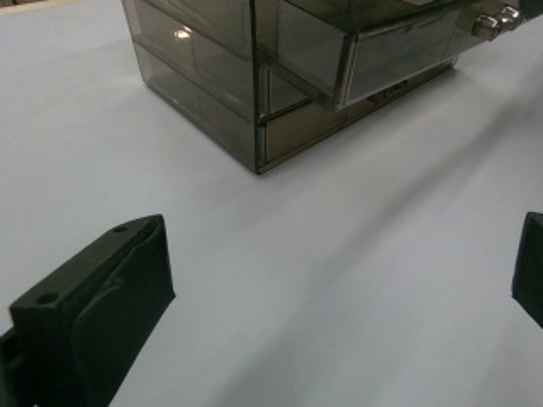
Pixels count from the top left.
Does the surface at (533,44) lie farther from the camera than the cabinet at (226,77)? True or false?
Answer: true
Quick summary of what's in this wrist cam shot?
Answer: Two dark gripper fingers are over a pale tabletop, with a smoky transparent drawer unit at the top of the view.
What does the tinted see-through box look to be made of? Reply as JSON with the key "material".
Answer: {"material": "plastic"}
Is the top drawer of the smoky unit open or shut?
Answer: The top drawer is pulled open.
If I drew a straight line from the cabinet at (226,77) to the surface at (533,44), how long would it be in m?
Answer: 0.363
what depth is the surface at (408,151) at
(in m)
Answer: 0.241
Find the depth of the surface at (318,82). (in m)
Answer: 0.159
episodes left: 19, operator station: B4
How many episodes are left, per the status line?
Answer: There are 19 episodes left.
